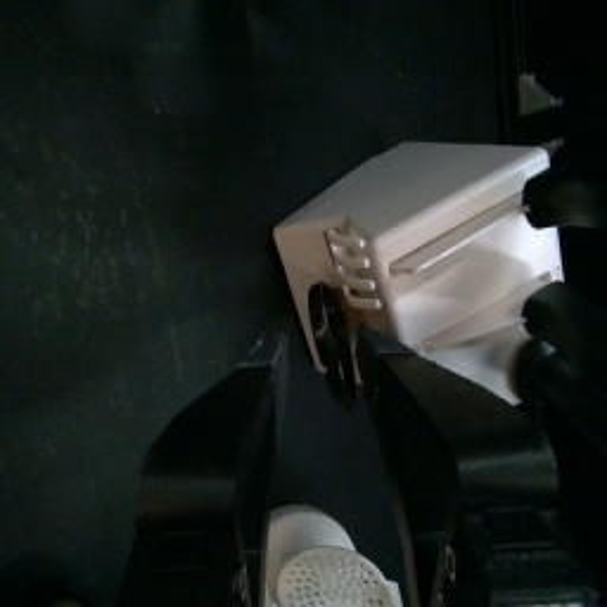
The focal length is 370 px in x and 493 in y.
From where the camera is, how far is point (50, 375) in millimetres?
151

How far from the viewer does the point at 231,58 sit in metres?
0.181

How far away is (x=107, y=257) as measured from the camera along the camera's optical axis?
156 millimetres

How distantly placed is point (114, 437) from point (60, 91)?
0.360 feet

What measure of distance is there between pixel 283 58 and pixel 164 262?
101mm

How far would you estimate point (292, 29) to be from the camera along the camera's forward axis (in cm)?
19.8

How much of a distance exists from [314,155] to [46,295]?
0.453ft

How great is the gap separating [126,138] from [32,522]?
0.125 meters

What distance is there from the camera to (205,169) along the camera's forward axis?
0.177 meters

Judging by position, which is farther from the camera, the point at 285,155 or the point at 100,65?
the point at 285,155

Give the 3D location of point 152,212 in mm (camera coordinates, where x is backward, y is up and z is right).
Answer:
(-165, 30, -68)

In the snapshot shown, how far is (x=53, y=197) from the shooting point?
14.4 centimetres

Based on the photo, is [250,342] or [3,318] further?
[250,342]

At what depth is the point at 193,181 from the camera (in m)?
0.174

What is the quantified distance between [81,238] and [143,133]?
4.2 centimetres

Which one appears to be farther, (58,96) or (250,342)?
(250,342)

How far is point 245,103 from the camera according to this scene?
18.6cm

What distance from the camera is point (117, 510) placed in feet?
0.551

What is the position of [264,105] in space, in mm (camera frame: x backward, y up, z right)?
(-191, 76, -21)

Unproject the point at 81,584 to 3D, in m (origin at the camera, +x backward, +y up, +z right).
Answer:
(-0.160, -0.092, -0.097)

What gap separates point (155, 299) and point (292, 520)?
12.1 cm
